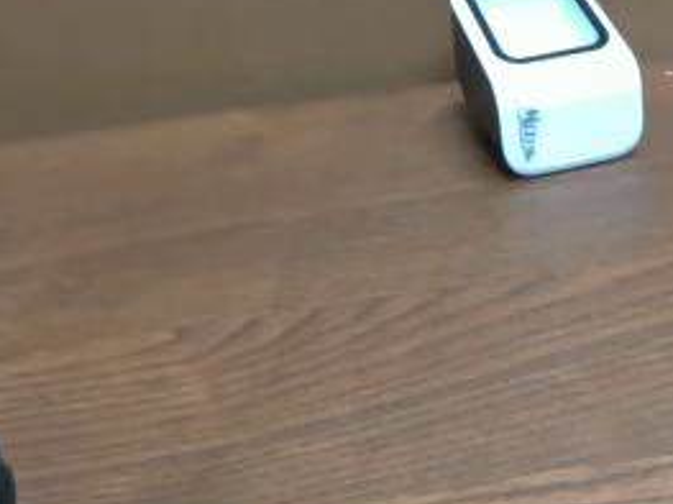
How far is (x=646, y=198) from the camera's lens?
0.446m

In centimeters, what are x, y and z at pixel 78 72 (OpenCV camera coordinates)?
(-19.2, -13.5, 63.8)

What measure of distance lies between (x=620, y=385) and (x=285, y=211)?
0.743ft

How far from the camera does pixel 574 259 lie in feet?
1.342

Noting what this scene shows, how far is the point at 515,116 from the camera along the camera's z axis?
458 mm

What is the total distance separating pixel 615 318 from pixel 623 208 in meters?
0.095

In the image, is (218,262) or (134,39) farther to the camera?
(134,39)

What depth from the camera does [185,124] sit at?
2.028 feet

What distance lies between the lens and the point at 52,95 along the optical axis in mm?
649

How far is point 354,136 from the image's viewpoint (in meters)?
0.559

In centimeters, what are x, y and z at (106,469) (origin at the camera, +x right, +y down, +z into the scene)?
(-8.9, 8.4, 34.5)

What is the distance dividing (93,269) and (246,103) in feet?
0.749

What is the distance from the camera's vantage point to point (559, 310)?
1.244 ft

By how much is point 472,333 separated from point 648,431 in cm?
9.1

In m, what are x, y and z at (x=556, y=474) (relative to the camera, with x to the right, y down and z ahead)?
(0.081, 0.081, 0.303)

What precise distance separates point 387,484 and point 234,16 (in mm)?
402

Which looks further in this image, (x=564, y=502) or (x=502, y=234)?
(x=502, y=234)

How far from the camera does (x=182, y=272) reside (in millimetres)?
454

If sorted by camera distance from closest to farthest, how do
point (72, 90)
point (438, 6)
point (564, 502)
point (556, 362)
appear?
point (564, 502) → point (556, 362) → point (438, 6) → point (72, 90)

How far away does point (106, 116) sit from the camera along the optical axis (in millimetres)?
658

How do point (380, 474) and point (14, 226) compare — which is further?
point (14, 226)

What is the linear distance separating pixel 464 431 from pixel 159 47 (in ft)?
1.348

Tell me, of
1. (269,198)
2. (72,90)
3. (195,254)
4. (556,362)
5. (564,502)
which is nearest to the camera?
(564,502)
